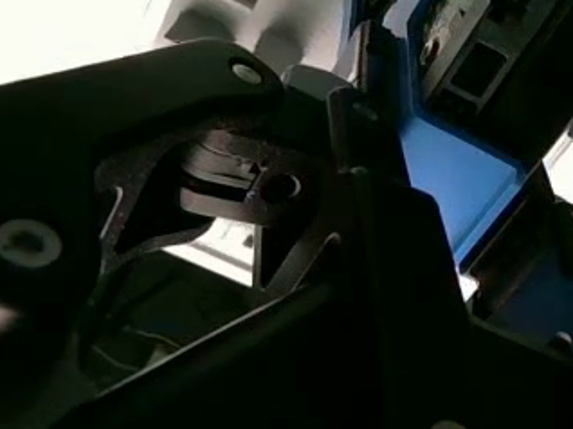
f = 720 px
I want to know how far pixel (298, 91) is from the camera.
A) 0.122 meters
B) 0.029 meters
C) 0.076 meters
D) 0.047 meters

A

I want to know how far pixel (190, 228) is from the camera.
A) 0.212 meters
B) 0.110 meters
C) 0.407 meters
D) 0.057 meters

B

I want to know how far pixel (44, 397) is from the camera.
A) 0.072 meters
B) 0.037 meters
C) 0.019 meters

A

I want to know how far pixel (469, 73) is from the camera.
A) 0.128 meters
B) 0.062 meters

A

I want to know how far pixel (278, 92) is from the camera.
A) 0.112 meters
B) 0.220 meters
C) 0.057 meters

A

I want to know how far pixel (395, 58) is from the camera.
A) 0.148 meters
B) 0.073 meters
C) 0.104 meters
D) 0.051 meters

A

